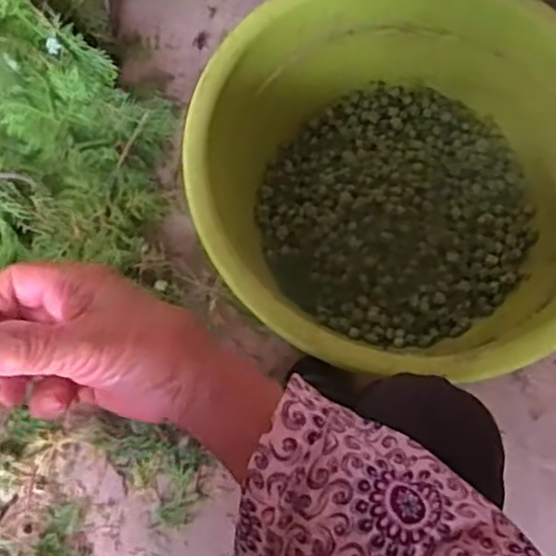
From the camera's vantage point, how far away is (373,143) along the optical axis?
0.845 metres

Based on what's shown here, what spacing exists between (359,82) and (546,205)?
27.4 cm

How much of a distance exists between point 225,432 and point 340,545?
7.6 centimetres

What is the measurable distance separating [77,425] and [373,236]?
1.292 feet

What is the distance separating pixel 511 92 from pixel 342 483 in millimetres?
614

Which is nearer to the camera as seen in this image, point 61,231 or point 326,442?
point 326,442

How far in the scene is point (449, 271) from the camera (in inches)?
31.52

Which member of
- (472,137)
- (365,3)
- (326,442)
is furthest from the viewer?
(472,137)

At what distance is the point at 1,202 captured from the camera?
82.4 centimetres

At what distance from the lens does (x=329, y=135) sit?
86.4 centimetres

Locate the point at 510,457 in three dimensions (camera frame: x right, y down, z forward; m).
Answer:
(0.266, 0.206, 0.784)

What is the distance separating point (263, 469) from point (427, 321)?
492 mm

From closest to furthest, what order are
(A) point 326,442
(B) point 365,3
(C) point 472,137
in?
(A) point 326,442, (B) point 365,3, (C) point 472,137

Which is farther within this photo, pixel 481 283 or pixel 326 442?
pixel 481 283

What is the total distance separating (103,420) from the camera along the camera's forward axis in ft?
2.595

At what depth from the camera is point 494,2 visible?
2.490 feet

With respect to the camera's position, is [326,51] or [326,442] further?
[326,51]

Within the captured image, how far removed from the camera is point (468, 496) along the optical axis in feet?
1.145

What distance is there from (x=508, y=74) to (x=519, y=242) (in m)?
0.198

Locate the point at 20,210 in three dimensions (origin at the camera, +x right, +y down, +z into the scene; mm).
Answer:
(-297, -78, 831)

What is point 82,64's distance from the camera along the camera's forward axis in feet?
2.561

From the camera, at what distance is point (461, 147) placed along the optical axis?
84.6 centimetres

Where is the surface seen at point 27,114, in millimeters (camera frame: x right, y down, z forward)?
(-291, -191, 831)
